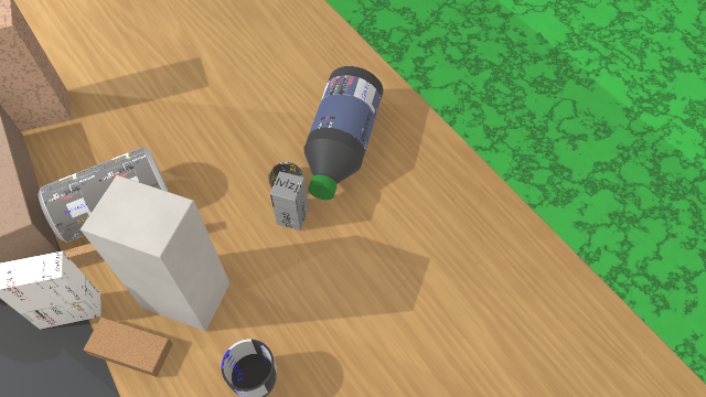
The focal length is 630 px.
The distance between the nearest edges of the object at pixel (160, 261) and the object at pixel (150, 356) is 2 cm.
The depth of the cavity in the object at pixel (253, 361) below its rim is 5 cm.
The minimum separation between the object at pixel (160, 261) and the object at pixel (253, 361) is 5 cm.
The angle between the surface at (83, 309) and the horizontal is 90 deg.
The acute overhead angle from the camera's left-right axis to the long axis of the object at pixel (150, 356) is 18 deg.
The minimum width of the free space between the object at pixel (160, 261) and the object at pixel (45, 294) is 4 cm.
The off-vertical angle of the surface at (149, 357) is 90 deg.
